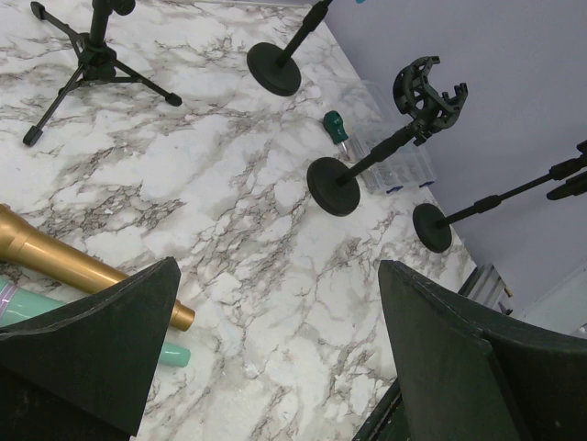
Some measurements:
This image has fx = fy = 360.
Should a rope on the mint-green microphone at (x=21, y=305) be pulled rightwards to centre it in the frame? yes
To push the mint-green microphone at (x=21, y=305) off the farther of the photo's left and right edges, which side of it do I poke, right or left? left
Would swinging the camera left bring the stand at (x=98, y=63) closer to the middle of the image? yes
